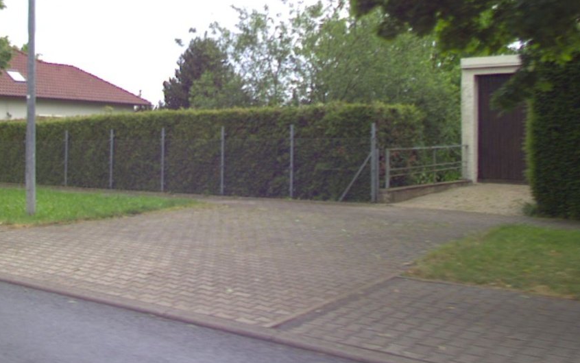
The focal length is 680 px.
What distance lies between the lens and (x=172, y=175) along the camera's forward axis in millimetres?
16606

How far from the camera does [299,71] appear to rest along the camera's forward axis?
18669 mm

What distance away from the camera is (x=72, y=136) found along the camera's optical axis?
1853 cm

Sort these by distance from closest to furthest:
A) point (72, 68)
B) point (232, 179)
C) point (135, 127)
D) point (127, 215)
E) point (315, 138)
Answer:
1. point (127, 215)
2. point (315, 138)
3. point (232, 179)
4. point (135, 127)
5. point (72, 68)

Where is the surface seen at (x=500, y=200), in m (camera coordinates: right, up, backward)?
(3.90, -0.30, -14.08)

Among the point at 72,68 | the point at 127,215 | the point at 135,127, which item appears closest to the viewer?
the point at 127,215

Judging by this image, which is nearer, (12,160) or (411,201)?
(411,201)

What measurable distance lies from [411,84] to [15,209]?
436 inches

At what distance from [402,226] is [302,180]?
14.5 ft

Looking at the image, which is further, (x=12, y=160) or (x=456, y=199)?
(x=12, y=160)

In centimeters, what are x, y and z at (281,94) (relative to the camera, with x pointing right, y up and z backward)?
(-26, 225, -1842)

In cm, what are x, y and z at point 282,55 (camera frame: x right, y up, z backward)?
(-24, 354, -1989)

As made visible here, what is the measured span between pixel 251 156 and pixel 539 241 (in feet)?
24.7

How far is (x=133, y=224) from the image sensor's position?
420 inches

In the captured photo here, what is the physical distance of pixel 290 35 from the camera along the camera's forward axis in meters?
18.5

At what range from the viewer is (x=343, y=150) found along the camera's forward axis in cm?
1413

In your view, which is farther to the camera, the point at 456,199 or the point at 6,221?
the point at 456,199

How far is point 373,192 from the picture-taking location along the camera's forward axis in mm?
13863

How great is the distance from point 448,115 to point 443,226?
29.3 feet

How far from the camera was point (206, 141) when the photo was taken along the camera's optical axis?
1601cm

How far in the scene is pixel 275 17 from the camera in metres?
17.9

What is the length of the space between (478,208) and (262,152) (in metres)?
4.59

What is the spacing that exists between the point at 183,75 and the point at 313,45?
47957 mm
